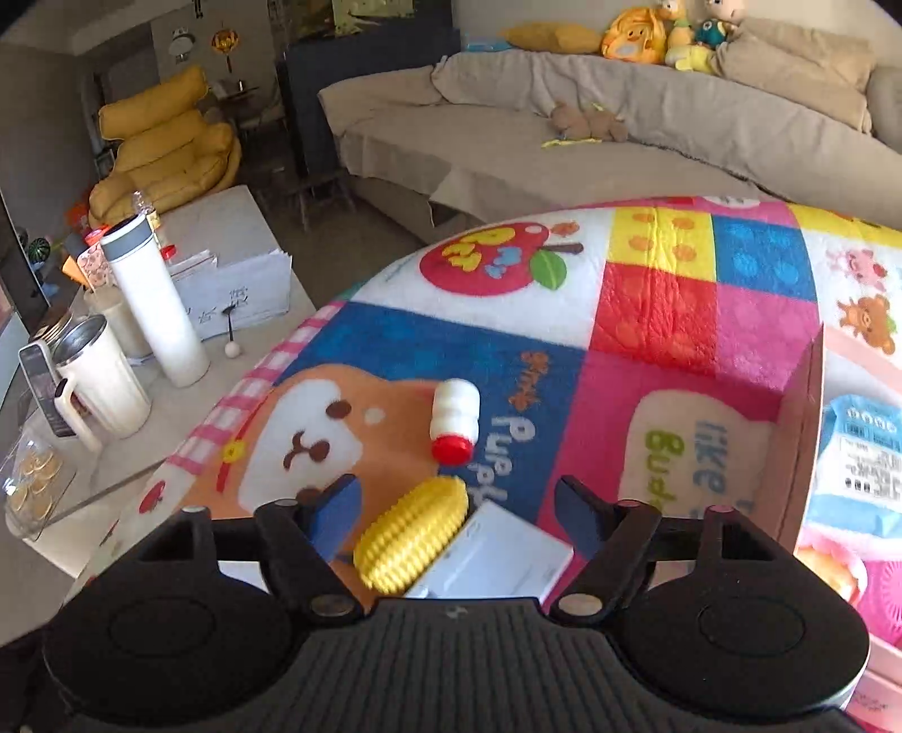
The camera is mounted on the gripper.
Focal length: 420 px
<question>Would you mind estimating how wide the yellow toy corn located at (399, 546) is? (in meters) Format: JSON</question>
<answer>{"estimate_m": 0.030}</answer>
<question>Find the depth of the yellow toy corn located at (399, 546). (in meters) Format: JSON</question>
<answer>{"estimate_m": 0.167}</answer>
